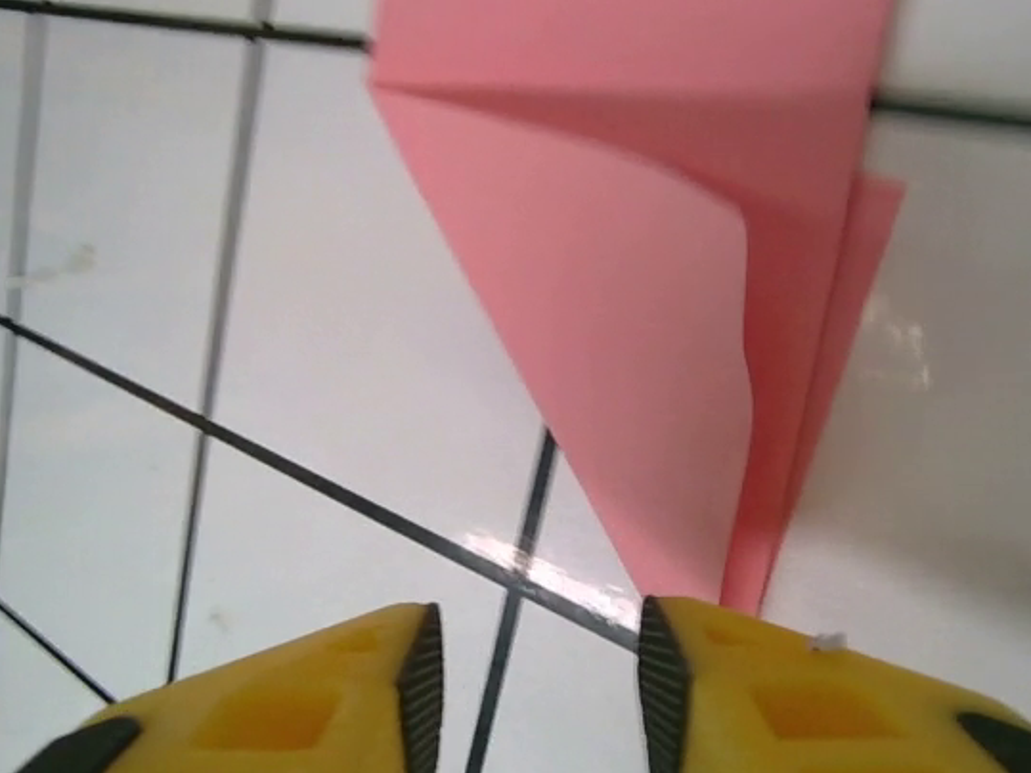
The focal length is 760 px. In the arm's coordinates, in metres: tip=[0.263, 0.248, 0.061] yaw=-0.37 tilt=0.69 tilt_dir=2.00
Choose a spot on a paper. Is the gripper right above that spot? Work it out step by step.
Paper: at (622, 83)
Where the gripper would land: (679, 548)
Gap right in the image ≈ -0.007 m
Gap up in the image ≈ 0.083 m
Image right, in the arm's axes = (cos(yaw), sin(yaw)) = (cos(-0.37), sin(-0.37)) = (0.932, -0.362)
Image up, in the arm's axes = (-sin(yaw), cos(yaw)) = (0.362, 0.932)
Move = gap right · image right + gap up · image up = -0.007 · (0.932, -0.362) + 0.083 · (0.362, 0.932) = (0.024, 0.080) m
New position = tip + move = (0.263, 0.248) + (0.024, 0.080) = (0.287, 0.328) m
Length of the move = √(0.024² + 0.080²) = 0.084 m
Lined up (within 0.02 m)? 0.084 ≥ 0.02, so no
